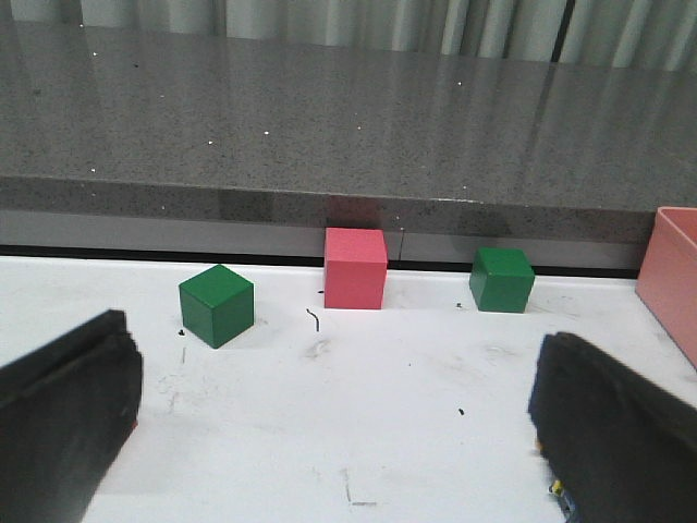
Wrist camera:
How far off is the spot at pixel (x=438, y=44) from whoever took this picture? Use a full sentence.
In this image, the depth of the spot at pixel (x=438, y=44) is roughly 112.2 centimeters.
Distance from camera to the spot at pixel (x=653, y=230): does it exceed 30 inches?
no
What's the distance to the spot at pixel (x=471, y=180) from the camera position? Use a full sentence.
The camera sees the spot at pixel (x=471, y=180) at a depth of 60.3 centimeters.
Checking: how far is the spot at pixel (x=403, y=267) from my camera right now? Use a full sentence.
The z-distance from the camera to the spot at pixel (x=403, y=267) is 61.2 centimeters.
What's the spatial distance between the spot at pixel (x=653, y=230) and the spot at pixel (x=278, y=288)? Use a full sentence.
A string stretched from the spot at pixel (x=653, y=230) to the spot at pixel (x=278, y=288) would measure 39.7 centimeters.
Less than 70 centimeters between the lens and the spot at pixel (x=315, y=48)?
no
